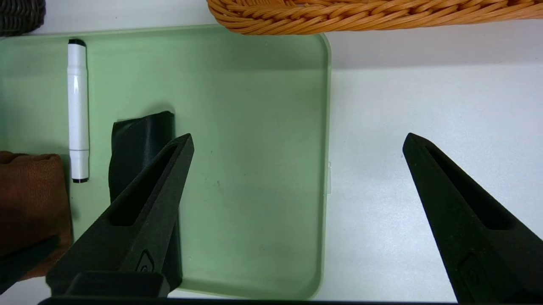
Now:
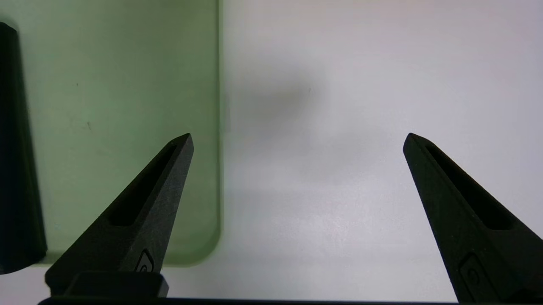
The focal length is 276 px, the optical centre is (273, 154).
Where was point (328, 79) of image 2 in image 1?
hidden
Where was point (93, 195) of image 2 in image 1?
[218, 238]
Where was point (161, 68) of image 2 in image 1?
[276, 139]
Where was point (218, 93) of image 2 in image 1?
[322, 160]
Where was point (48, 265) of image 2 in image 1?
[184, 289]
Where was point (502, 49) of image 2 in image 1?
out of view
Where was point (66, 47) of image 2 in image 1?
[205, 123]
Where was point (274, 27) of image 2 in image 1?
[374, 103]
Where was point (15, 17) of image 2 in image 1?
[174, 103]
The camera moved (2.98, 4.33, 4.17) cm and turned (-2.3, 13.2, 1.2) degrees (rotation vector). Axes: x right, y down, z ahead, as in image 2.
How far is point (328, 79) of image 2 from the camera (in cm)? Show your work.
Same point in image 1: hidden, so can't triangulate
Depth ≈ 22.4 cm
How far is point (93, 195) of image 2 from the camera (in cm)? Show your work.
Same point in image 1: (218, 238)
Lens distortion: small
Corrected for the turn = (218, 238) rotated by (2.3, -13.2, -1.2) degrees = (150, 234)
Parallax in x = 150 - 93 = 57 px
Pixels from centre = 150 - 273 = -123 px
Depth = (focal length · move right - pixels from centre · move ahead) / parallax = (276 · 2.98 - (-123) · 4.17) / 57 = (822.48 - (-512.91)) / 57 = 1335.39 / 57 = 23.4 cm
